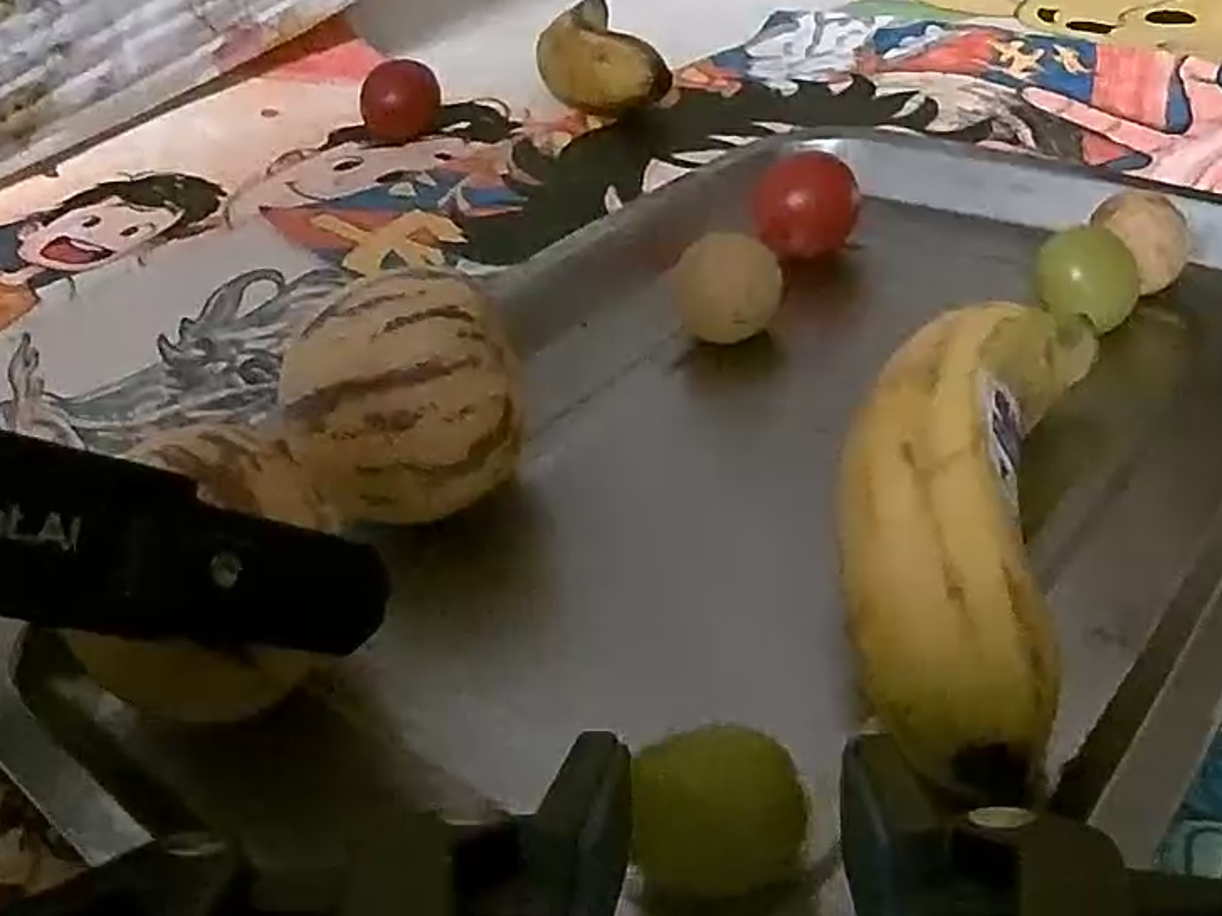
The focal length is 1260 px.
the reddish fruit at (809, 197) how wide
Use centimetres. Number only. 2.8
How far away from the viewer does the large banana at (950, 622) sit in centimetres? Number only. 17.5
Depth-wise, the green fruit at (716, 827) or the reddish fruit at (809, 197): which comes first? green fruit
